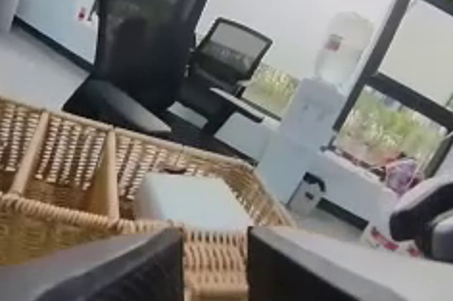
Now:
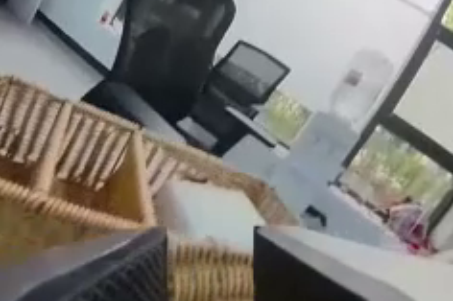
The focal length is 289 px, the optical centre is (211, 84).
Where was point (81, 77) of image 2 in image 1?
[67, 76]
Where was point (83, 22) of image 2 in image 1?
[61, 20]
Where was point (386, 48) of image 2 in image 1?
[364, 9]
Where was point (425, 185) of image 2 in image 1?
[418, 139]
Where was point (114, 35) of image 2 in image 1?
[92, 31]
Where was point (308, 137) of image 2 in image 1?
[296, 106]
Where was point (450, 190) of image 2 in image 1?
[442, 142]
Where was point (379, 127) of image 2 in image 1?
[366, 87]
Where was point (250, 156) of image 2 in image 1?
[240, 132]
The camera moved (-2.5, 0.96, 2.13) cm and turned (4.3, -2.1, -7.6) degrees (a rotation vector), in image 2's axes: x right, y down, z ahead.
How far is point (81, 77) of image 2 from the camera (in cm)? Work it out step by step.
Match in image 1: (67, 76)
Lens distortion: too large to triangulate
Estimated depth ≈ 227.3 cm
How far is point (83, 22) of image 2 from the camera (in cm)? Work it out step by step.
Match in image 1: (61, 20)
Lens distortion: too large to triangulate
Estimated depth ≈ 273.2 cm
